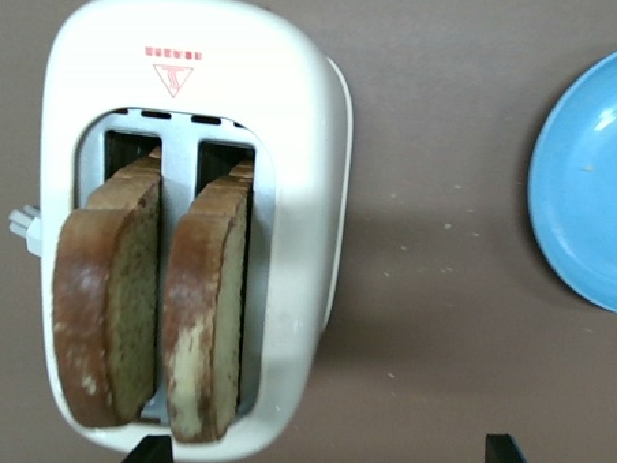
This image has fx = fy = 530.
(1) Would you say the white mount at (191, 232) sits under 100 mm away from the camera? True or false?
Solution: I can't answer that: there isn't a white mount in the photo.
